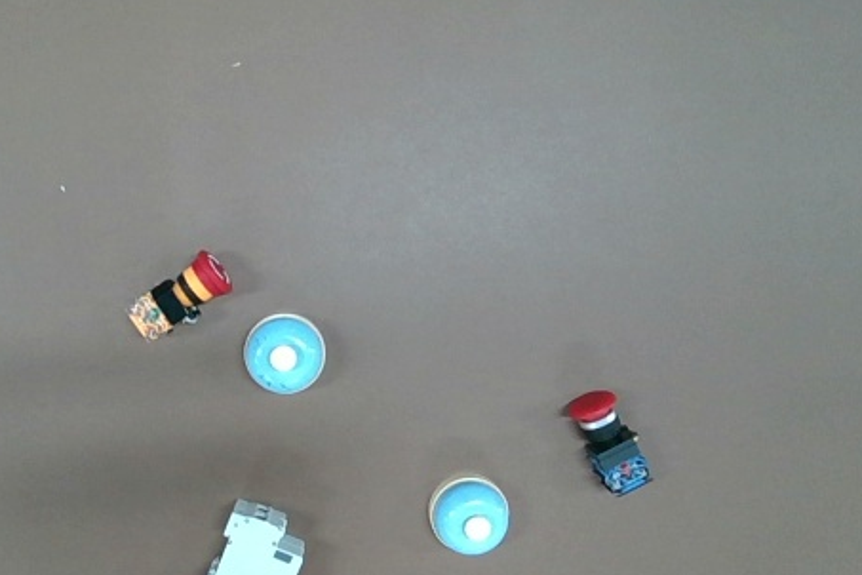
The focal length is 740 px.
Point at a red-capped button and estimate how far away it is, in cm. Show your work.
Position in the image: (594, 406)
Edge pixels: (568, 406), (615, 406)
Apparent size = 615 - 568 = 47 px
Real size ≈ 3.6 cm
Distance from the camera = focal length * real size / apparent size = 740 * 3.6 / 47 = 56.7 cm
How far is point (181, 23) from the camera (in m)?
0.557
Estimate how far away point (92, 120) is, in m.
0.568
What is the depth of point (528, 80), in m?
0.560
